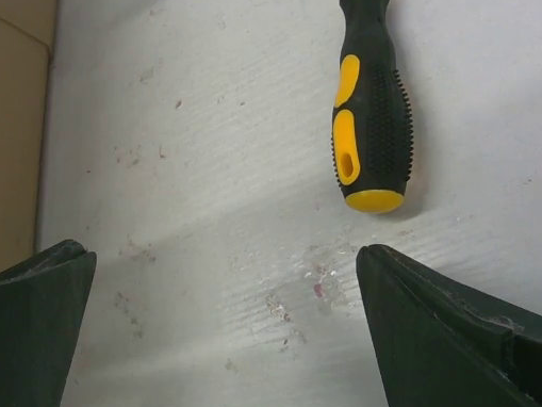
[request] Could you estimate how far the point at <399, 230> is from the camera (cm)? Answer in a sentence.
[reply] Looking through the camera, the point at <399, 230> is about 18.2 cm away.
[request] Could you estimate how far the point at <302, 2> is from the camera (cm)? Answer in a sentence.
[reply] Looking through the camera, the point at <302, 2> is about 23.0 cm away.
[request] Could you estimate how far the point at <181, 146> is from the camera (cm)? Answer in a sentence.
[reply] Looking through the camera, the point at <181, 146> is about 24.4 cm away.
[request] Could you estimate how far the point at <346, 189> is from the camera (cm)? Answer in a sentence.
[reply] Looking through the camera, the point at <346, 189> is about 16.9 cm away.
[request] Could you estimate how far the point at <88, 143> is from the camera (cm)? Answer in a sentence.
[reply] Looking through the camera, the point at <88, 143> is about 28.0 cm away.
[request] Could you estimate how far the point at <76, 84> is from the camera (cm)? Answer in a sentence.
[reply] Looking through the camera, the point at <76, 84> is about 30.0 cm away.
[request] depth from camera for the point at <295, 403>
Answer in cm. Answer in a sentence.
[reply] The camera is separated from the point at <295, 403> by 18.4 cm.
